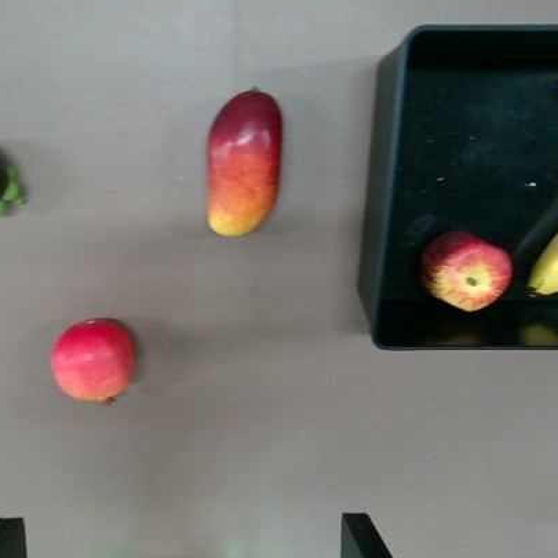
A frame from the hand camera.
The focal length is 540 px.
1. how far r the fingers from the apple near column 466, row 270
0.382 metres
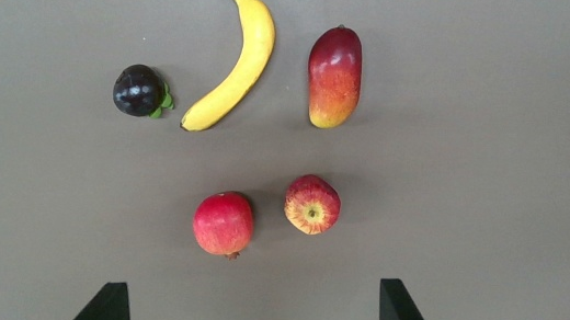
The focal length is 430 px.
2. how far r the fingers from the banana near column 223, row 98
0.368 metres
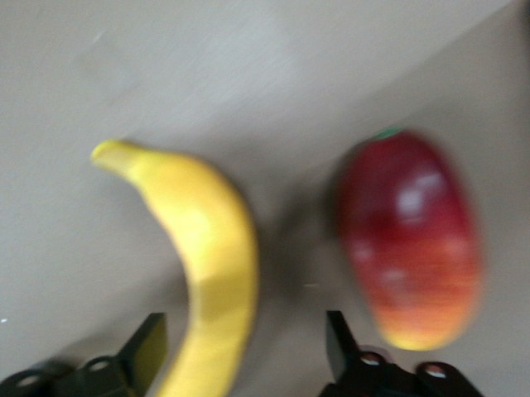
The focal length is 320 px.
3. how far r the fingers from the banana near column 203, row 214
0.061 metres
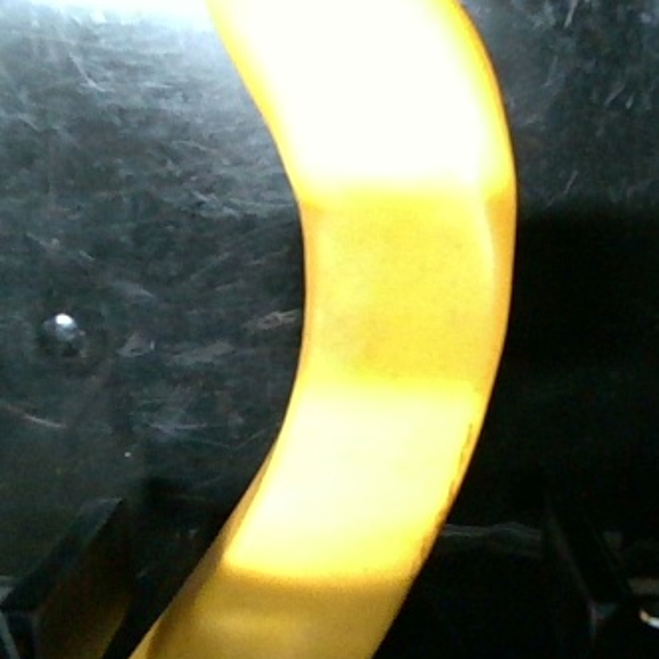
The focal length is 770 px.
4. how far r the fingers from the banana near column 356, row 52
0.100 metres
